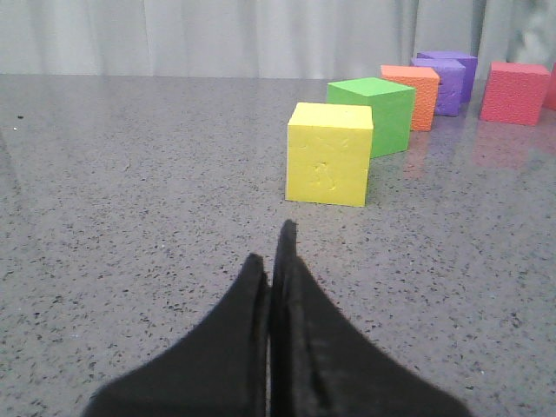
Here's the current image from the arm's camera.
<question>open gripper how much for the yellow cube at 328,135?</question>
<answer>Roughly 5.8 centimetres</answer>
<question>Of the yellow cube at 328,135 and the purple cube at 450,71, which lies nearer to the camera?</question>
<answer>The yellow cube</answer>
